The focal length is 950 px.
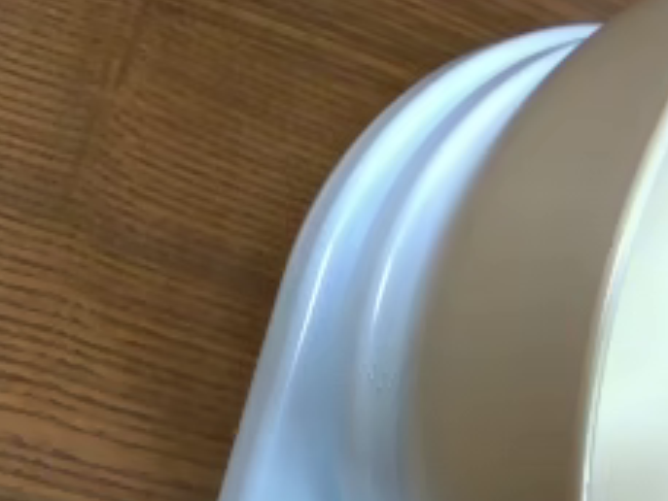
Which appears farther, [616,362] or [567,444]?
[616,362]

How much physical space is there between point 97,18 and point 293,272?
0.063 m

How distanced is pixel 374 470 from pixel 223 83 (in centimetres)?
8.3

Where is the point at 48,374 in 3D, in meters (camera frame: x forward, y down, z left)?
(0.178, 0.024, 0.056)

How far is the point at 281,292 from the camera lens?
0.190m

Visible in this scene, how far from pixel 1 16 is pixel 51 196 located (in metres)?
0.036

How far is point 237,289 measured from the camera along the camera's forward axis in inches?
7.78

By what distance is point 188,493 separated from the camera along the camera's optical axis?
0.630 feet

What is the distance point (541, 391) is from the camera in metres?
0.111

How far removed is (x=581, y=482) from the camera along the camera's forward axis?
0.341ft

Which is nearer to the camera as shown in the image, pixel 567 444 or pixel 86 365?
pixel 567 444

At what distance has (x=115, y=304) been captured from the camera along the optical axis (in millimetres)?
185

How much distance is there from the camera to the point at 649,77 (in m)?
0.115

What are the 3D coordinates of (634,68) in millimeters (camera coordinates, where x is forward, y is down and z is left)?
(119, -21, -33)

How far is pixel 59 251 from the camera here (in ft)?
0.590

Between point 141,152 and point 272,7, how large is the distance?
0.042 meters

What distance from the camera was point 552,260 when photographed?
4.53 inches

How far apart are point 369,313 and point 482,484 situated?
2.30 inches

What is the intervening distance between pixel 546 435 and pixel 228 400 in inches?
3.89

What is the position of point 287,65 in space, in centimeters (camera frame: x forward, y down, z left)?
(20.3, -3.9, 1.1)

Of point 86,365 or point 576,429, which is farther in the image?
point 86,365
